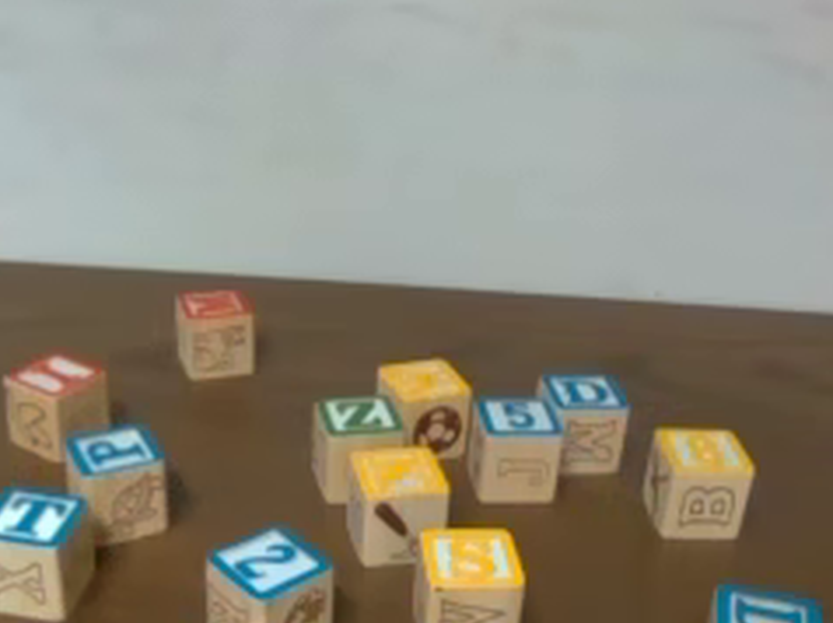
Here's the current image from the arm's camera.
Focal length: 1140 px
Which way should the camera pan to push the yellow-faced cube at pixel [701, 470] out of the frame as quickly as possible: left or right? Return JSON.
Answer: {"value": "left"}
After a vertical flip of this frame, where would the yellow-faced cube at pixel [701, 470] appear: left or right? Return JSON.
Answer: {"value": "right"}
